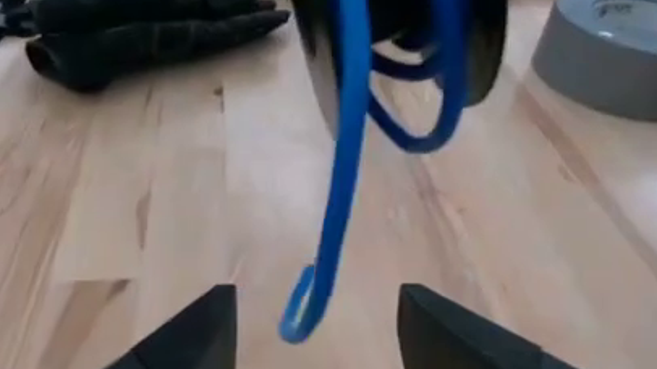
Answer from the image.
In this frame, does nudging the gripper right put more distance between it and the grey tape roll?
a. No b. Yes
a.
gripper needs to back off from the grey tape roll — up or down in the frame?
a. down b. up
a.
